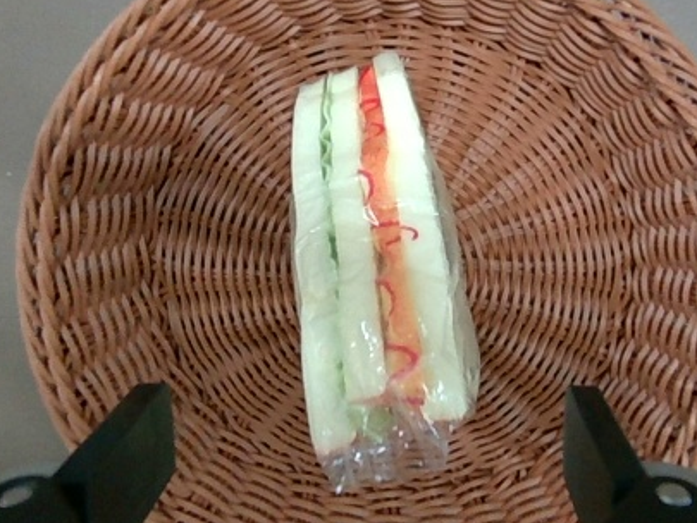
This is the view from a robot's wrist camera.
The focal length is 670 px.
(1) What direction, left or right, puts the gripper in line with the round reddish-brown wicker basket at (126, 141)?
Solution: left
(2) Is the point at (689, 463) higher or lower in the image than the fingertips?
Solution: lower
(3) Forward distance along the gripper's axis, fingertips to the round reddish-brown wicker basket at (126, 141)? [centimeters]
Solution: approximately 12.3 cm
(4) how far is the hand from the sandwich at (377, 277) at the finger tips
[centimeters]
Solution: approximately 5.1 cm
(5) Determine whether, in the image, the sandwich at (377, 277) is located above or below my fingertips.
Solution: above
